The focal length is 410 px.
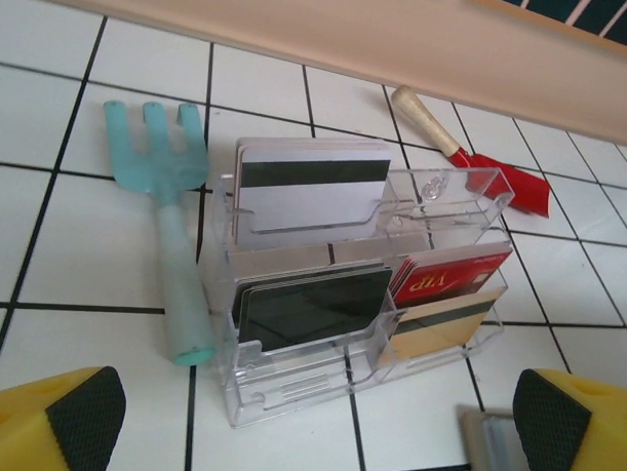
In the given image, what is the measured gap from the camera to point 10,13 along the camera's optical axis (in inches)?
13.65

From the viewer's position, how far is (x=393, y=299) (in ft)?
0.82

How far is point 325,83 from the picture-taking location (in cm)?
44.4

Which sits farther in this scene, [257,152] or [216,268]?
[216,268]

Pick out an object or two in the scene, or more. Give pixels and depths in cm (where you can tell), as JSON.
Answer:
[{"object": "teal plastic rake", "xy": [178, 248], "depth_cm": 25.5}, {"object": "tan card", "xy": [438, 324], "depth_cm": 26.5}, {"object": "red card", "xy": [454, 274], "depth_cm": 25.9}, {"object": "red toy shovel", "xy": [527, 191], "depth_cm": 43.7}, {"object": "pale grey card", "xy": [310, 190], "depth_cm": 21.0}, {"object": "clear plastic divided tray", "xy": [438, 196]}]

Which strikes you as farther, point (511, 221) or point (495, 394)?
point (511, 221)

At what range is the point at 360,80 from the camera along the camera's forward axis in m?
0.47

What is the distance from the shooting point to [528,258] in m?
0.39

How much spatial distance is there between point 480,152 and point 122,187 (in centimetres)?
38.5

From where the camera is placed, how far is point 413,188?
0.839 ft

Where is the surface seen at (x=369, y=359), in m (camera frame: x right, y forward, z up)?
(0.038, 0.272, -0.084)

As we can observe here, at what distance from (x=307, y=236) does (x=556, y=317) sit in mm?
270

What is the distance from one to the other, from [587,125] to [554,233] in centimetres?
28.6

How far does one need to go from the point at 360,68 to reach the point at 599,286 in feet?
1.16

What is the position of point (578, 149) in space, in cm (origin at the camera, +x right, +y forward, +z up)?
(36.8, 56.1, 12.0)

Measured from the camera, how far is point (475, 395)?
28.7cm

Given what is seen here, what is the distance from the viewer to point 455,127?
0.48 m

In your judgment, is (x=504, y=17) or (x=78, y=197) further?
(x=504, y=17)
